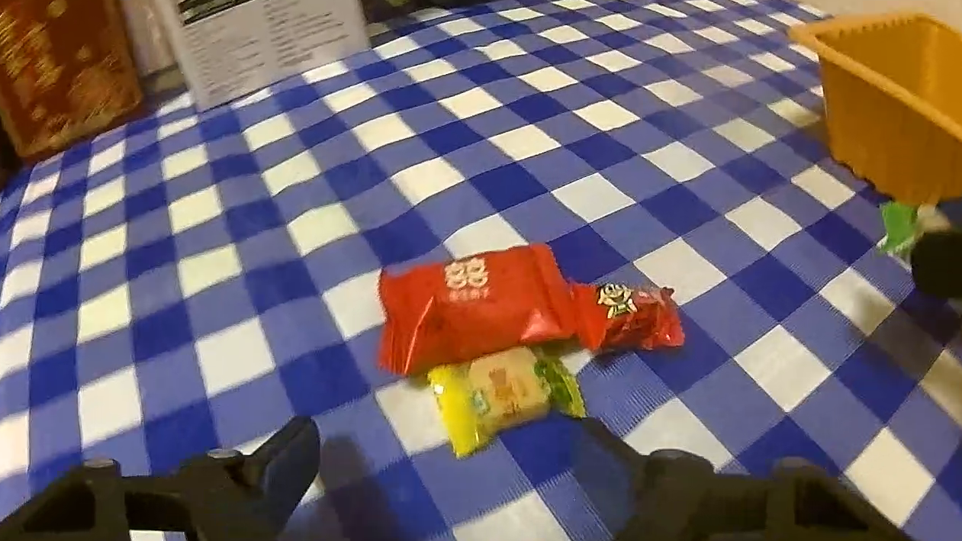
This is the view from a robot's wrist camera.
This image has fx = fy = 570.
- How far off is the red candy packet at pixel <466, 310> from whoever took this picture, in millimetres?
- Seen from the camera, the red candy packet at pixel <466, 310> lies at a depth of 179 mm.
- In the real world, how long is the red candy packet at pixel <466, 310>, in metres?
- The longest side of the red candy packet at pixel <466, 310> is approximately 0.061 m.
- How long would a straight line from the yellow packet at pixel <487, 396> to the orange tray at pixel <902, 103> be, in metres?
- The direct distance between the yellow packet at pixel <487, 396> and the orange tray at pixel <902, 103> works out to 0.211 m.
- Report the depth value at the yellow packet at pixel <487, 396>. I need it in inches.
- The camera is separated from the yellow packet at pixel <487, 396> by 6.7 in.
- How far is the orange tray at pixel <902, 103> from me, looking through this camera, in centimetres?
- The orange tray at pixel <902, 103> sits 17.2 cm from the camera.
